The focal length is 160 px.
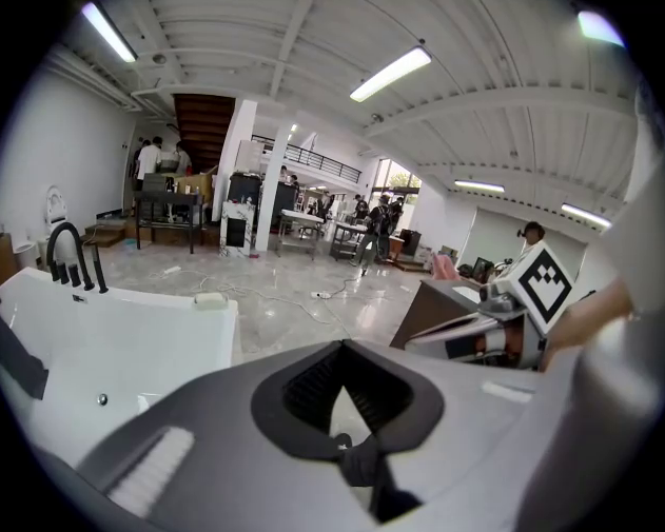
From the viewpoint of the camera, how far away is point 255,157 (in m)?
3.02

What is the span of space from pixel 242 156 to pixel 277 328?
3.73 metres

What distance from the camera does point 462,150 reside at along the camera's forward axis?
6.803 ft

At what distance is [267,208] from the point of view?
2.48m

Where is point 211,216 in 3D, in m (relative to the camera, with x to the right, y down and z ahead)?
(-2.240, -0.908, 2.451)

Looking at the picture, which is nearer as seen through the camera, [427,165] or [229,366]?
[229,366]

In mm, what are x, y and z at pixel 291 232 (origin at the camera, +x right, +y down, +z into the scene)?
(-907, -744, 3394)

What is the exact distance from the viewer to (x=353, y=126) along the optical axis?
2490 mm

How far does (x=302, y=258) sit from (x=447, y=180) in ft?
15.33

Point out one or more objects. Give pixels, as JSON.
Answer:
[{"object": "bathtub", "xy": [123, 334]}]

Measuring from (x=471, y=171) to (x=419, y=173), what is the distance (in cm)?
142.2

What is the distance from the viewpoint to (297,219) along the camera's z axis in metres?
2.69

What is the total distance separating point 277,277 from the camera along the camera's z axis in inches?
77.45

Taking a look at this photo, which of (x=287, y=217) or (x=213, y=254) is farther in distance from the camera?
(x=287, y=217)

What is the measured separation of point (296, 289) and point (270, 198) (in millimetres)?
1661

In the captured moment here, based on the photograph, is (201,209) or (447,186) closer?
(201,209)

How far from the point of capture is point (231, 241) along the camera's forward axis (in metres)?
2.08

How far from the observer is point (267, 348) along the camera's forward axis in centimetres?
97.8
